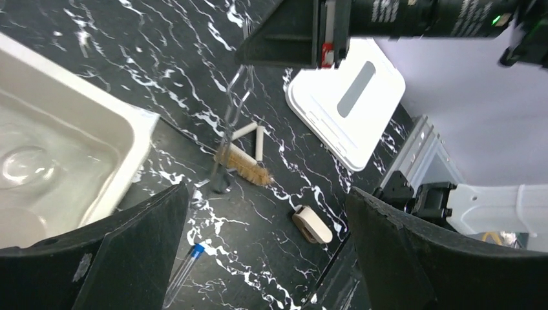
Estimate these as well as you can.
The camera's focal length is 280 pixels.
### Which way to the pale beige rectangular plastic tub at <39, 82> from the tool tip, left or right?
left

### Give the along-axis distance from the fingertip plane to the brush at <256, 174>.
about 16.6 cm

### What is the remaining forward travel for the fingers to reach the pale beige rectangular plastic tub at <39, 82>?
about 10.6 cm

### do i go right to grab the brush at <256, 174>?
no

